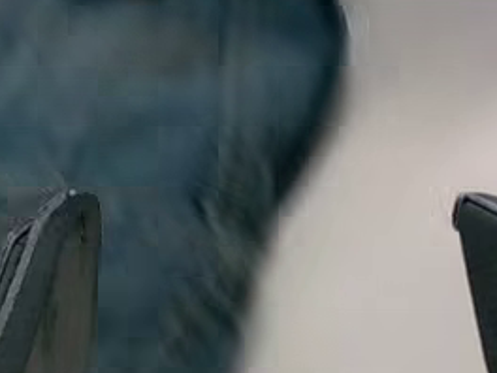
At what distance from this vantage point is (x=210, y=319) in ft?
0.674

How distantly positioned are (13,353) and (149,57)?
0.248m

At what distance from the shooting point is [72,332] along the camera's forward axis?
0.250 feet

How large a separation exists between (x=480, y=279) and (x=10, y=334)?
0.060 meters

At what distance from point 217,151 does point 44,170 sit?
0.196 ft

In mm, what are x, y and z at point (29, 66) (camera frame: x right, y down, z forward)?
(-89, -48, 298)

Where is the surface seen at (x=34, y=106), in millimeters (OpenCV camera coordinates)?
(-81, -30, 279)

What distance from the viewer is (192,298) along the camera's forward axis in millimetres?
206

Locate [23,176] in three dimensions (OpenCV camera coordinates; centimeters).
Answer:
(-7.7, -0.3, 25.1)

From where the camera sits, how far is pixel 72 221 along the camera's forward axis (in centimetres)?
7.7

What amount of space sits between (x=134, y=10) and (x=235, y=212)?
13.5cm

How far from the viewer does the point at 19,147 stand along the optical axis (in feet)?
0.859

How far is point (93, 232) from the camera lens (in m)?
0.089

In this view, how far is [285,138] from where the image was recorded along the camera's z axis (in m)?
0.258

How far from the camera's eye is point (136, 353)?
0.195 meters

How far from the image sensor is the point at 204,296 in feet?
0.684
